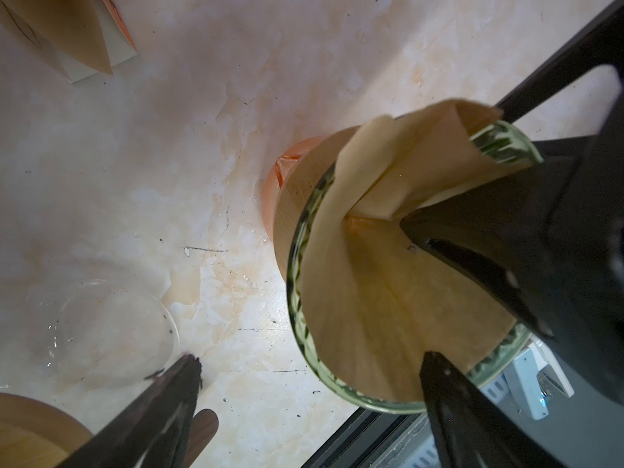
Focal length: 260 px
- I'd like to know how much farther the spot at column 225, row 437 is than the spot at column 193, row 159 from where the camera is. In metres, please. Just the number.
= 0.068
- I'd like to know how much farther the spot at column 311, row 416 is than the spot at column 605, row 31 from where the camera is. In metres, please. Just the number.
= 0.209
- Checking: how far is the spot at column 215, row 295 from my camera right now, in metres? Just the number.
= 0.232
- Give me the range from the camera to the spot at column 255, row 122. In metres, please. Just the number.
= 0.203
